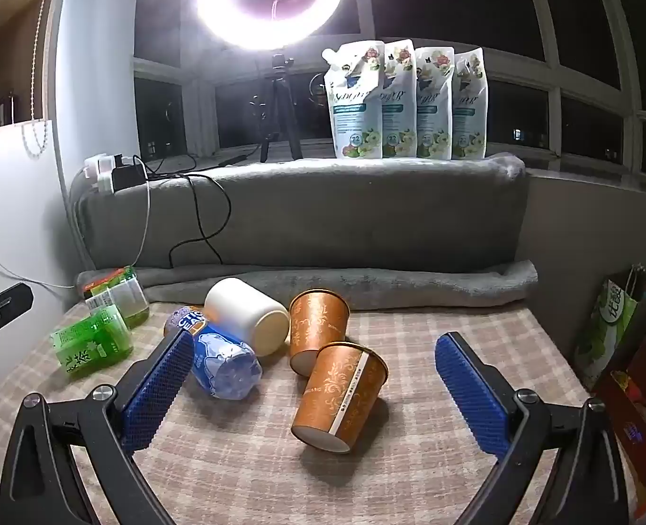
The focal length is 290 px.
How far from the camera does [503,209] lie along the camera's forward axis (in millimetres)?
382

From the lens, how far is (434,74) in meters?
0.424

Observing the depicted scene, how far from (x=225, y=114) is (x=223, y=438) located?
4.011ft

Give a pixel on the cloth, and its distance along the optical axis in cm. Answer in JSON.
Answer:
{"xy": [264, 484], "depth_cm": 18.7}

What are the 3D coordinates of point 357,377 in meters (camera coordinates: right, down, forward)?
(0.029, 0.096, 0.230)

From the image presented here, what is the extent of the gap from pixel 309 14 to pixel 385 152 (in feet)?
0.953

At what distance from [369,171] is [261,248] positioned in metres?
0.198

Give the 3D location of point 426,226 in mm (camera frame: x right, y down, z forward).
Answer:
(151, -51, 407)

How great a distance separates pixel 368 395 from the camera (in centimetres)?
22.8

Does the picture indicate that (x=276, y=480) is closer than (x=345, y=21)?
Yes

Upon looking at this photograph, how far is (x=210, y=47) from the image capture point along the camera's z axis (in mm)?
900

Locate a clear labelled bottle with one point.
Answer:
(120, 295)

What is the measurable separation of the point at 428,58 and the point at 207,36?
991 mm

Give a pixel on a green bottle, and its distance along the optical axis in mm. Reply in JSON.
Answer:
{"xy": [90, 345], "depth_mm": 278}

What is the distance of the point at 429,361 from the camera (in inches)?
12.21

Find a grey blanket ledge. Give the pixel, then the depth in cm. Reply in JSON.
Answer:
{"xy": [301, 215], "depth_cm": 41.6}

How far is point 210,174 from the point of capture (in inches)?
16.35

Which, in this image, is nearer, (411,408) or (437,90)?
(411,408)

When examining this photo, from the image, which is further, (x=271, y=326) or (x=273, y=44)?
(x=273, y=44)

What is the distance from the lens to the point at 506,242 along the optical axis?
40.5 cm

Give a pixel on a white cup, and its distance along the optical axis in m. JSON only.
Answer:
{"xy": [247, 314], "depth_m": 0.314}

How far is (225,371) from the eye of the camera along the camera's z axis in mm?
250
